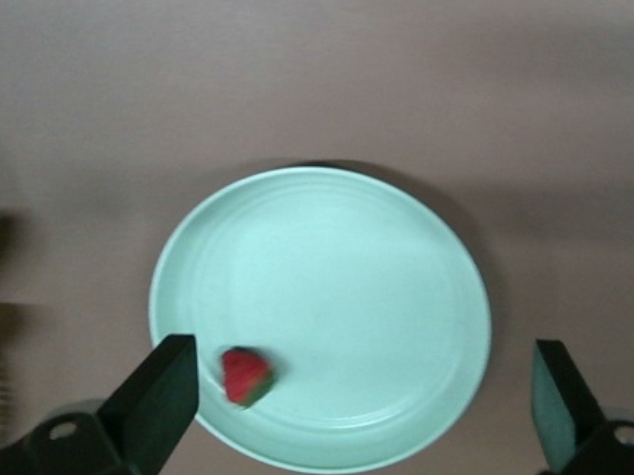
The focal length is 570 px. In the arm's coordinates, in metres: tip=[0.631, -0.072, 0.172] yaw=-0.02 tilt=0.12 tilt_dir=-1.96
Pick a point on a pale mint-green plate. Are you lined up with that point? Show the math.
Pale mint-green plate: pixel (324, 268)
Where the gripper would land: (395, 209)
Error right in the picture ≈ -0.044 m
Error up in the picture ≈ -0.039 m
Picture right, in the arm's axes = (cos(yaw), sin(yaw)) = (cos(-0.02), sin(-0.02)) = (1.000, -0.020)
Picture up, in the arm's axes = (-sin(yaw), cos(yaw)) = (0.020, 1.000)
Move = error right × picture right + error up × picture up = -0.044 × (1.000, -0.020) + (-0.039) × (0.020, 1.000) = (-0.045, -0.038) m
New position = tip + move = (0.631, -0.072) + (-0.045, -0.038) = (0.586, -0.110) m
Length of the move = √((-0.045)² + (-0.038)²) = 0.059 m
Lined up (within 0.02 m)? 0.059 ≥ 0.02, so no
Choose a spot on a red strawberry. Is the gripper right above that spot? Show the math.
Red strawberry: pixel (247, 371)
Where the gripper would land: (395, 209)
Error right in the picture ≈ -0.093 m
Error up in the picture ≈ -0.101 m
Picture right, in the arm's axes = (cos(yaw), sin(yaw)) = (cos(-0.02), sin(-0.02)) = (1.000, -0.020)
Picture up, in the arm's axes = (-sin(yaw), cos(yaw)) = (0.020, 1.000)
Move = error right × picture right + error up × picture up = -0.093 × (1.000, -0.020) + (-0.101) × (0.020, 1.000) = (-0.095, -0.099) m
New position = tip + move = (0.631, -0.072) + (-0.095, -0.099) = (0.536, -0.171) m
Length of the move = √((-0.095)² + (-0.099)²) = 0.137 m
Lined up (within 0.02 m)? 0.137 ≥ 0.02, so no
